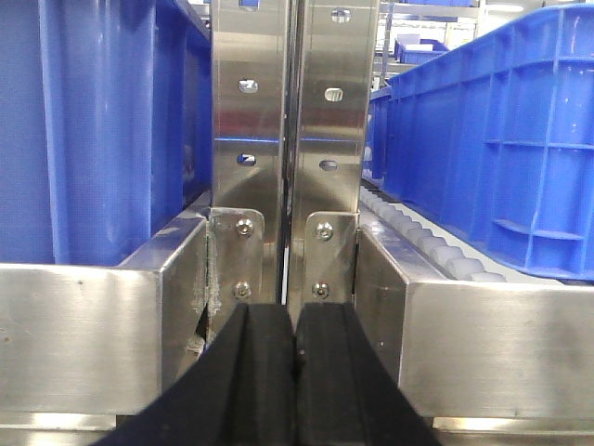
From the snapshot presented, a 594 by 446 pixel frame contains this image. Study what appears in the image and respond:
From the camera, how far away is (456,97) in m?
0.399

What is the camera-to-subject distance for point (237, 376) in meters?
0.080

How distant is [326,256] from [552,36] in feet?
0.638

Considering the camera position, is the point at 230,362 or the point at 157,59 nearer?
the point at 230,362

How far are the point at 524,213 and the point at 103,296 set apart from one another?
0.247 meters

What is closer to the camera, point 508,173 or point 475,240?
point 508,173

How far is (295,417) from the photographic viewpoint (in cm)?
7.4

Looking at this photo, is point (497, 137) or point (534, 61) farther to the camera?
point (497, 137)

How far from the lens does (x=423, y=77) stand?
49.1 cm

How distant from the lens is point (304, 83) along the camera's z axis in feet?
0.968

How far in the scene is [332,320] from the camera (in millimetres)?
97

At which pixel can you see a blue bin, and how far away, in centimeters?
[502, 138], 31.5 centimeters

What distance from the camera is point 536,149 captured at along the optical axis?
28.3 cm

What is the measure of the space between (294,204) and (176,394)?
253 millimetres

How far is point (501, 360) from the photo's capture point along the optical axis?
216 millimetres

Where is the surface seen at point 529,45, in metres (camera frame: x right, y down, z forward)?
(0.148, -0.097, 0.286)

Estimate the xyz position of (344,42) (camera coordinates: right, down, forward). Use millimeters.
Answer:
(36, -101, 291)

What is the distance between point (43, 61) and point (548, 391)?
0.927 feet
